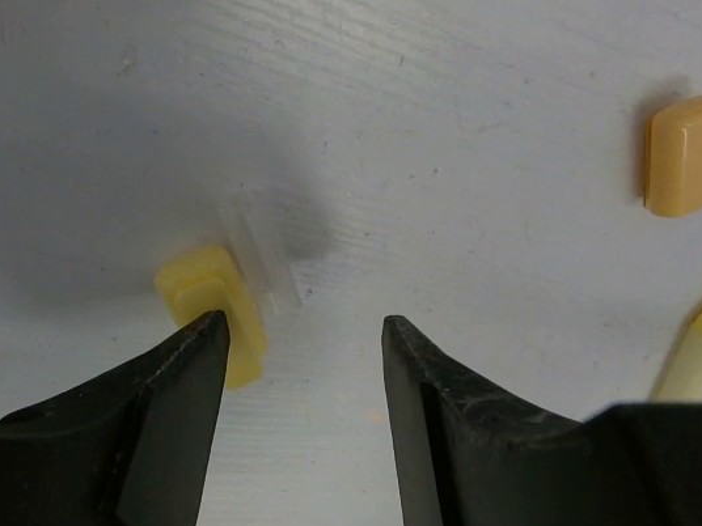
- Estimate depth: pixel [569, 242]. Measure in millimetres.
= 206
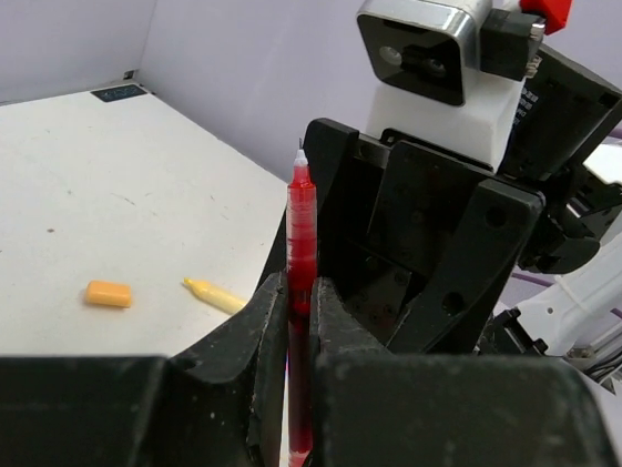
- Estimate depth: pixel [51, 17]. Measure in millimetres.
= 631
